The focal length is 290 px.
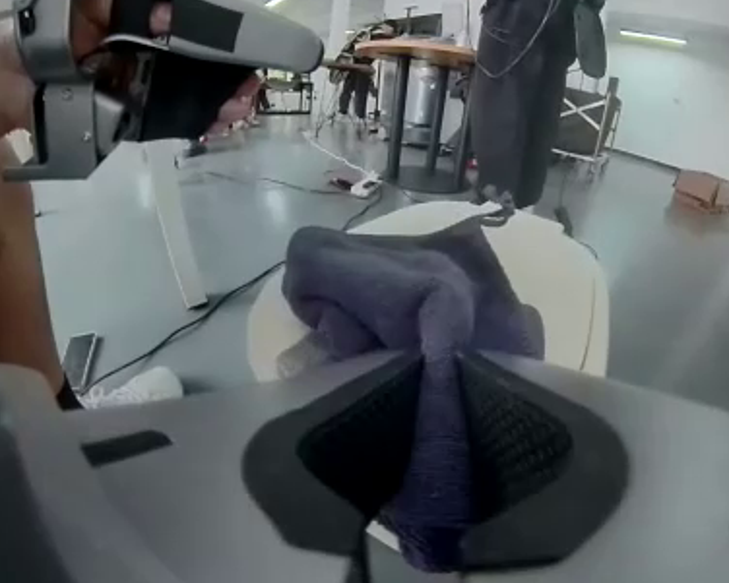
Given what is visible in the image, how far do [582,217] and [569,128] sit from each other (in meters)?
1.23

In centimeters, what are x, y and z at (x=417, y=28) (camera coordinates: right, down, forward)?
(57.1, -362.5, 295.6)

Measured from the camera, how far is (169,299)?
764 millimetres

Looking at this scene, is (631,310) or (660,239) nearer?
(631,310)

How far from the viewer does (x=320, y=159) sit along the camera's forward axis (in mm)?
1952

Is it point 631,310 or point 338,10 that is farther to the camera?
point 338,10

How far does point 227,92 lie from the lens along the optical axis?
0.14 metres

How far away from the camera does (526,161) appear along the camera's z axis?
0.92 m

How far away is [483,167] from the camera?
1.00 m

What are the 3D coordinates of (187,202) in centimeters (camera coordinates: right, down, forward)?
(-83.5, -36.1, 127.1)

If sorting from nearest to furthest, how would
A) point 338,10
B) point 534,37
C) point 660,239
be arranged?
point 534,37, point 660,239, point 338,10

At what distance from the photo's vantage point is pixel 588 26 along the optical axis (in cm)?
49.4

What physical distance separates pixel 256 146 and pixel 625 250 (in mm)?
2631

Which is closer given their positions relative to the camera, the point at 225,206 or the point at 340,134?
the point at 225,206

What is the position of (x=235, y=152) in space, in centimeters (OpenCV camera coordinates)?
(-102.8, -99.2, 204.7)

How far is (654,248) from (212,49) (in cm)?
169.2

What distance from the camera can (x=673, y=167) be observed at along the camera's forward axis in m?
2.75

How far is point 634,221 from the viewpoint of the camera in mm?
1227

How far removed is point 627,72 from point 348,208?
5.45 meters

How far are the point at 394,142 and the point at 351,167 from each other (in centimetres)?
40.0

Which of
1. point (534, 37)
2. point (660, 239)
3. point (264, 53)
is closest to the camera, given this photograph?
point (264, 53)

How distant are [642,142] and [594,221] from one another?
4.24 m

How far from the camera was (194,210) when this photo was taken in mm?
1214
